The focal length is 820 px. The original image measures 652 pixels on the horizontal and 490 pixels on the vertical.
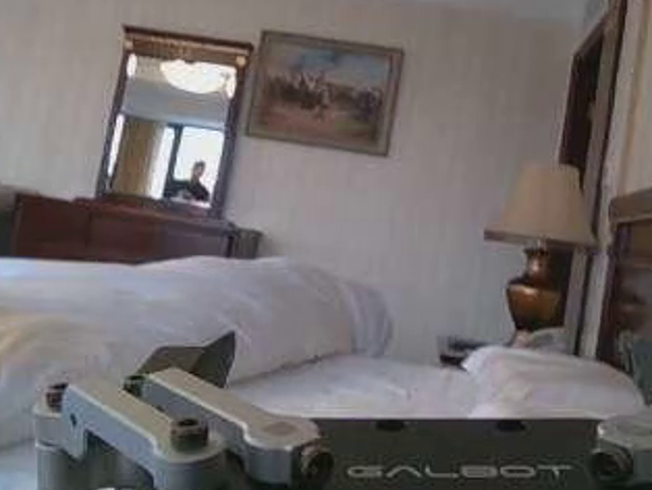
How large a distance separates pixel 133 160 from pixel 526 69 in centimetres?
219.2

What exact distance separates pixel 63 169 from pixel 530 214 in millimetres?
2748

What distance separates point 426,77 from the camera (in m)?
4.343

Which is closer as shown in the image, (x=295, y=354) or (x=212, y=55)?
(x=295, y=354)

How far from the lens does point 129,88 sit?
4503mm

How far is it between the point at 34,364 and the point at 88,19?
12.428 feet

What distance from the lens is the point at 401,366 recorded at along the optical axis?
236.9 centimetres

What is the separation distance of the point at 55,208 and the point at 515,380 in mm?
2898

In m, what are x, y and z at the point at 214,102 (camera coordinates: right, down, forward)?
(-0.601, -0.783, 4.453)

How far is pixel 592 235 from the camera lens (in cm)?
297.8

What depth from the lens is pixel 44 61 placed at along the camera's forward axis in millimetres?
4588

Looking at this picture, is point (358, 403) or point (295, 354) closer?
point (358, 403)

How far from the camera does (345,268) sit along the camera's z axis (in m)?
4.372

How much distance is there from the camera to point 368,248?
14.364 feet

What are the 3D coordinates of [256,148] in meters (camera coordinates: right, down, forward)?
(-0.373, -0.533, 4.451)

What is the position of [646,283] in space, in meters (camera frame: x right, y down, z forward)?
(0.874, 0.105, 2.173)

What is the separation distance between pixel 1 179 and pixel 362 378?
3224 mm

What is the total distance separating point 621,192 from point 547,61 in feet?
5.716

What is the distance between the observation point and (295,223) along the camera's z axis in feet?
14.519

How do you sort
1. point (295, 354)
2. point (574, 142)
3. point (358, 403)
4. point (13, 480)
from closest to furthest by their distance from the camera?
point (13, 480) < point (358, 403) < point (295, 354) < point (574, 142)

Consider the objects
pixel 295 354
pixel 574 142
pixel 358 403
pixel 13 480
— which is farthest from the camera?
pixel 574 142

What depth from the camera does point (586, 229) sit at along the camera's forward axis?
2942 mm
